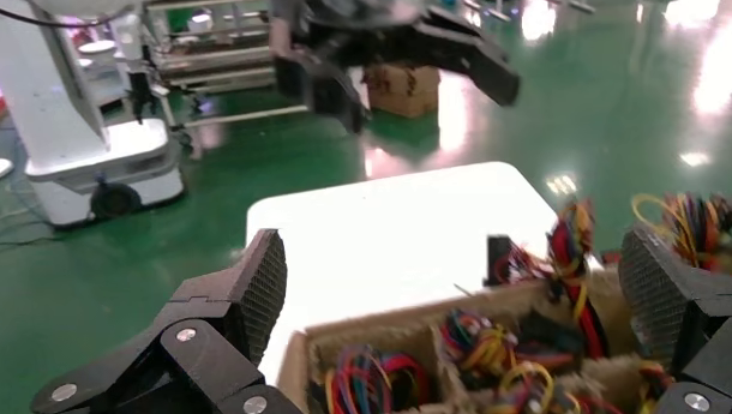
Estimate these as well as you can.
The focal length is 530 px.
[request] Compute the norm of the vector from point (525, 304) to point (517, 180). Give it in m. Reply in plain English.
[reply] Straight-line distance, point (525, 304) to point (517, 180): 0.63 m.
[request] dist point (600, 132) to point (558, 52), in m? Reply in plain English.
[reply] Point (600, 132) and point (558, 52) sit about 1.22 m from each other.
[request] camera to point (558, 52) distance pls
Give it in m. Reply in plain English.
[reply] From where the picture was taken, point (558, 52) is about 3.58 m away.
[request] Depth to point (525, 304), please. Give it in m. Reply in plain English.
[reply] Point (525, 304) lies at roughly 0.40 m from the camera.
